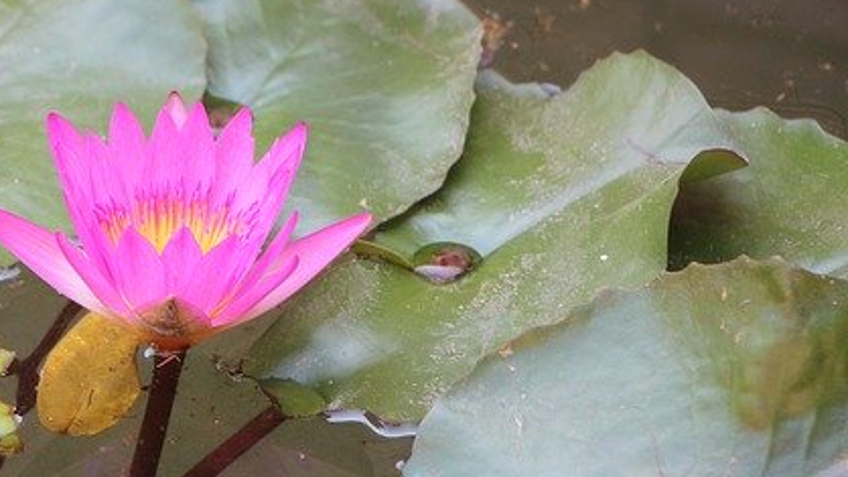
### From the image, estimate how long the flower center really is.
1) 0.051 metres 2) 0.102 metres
1

